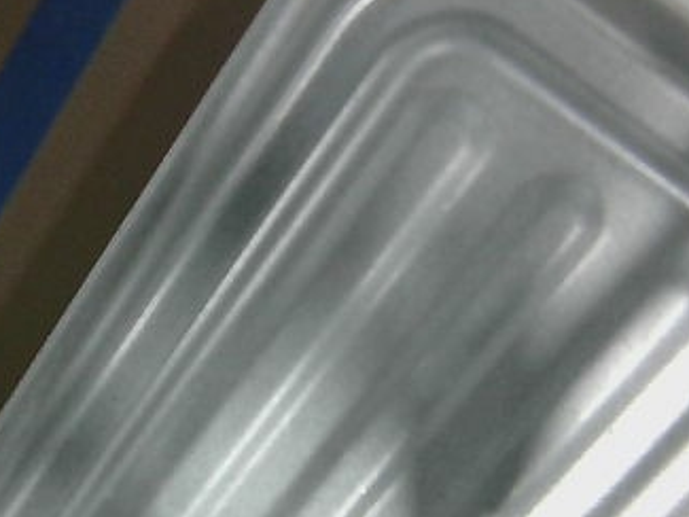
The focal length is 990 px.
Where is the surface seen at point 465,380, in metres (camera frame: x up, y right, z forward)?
(-0.018, 0.018, 0.149)

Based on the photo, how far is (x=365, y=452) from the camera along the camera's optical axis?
152 millimetres

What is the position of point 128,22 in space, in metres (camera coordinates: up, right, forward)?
(0.033, -0.030, 0.138)

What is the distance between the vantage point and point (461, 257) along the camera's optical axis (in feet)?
0.47

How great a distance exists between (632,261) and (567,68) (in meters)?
0.03

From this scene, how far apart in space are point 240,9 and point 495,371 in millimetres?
64

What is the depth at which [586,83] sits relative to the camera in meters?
0.14

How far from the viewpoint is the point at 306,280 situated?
14.5cm

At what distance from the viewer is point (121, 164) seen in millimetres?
142

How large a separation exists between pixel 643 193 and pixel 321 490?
0.06 m

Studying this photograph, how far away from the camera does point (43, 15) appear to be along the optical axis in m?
0.14

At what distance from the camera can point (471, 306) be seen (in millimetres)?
147

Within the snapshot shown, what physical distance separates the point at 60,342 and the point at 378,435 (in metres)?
0.05

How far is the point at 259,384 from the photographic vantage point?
149 millimetres

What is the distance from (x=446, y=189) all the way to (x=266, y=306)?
0.03 m

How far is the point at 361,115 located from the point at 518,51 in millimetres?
22

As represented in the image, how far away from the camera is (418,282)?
0.478ft

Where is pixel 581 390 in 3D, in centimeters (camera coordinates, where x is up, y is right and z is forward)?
(-2.0, 3.5, 15.0)
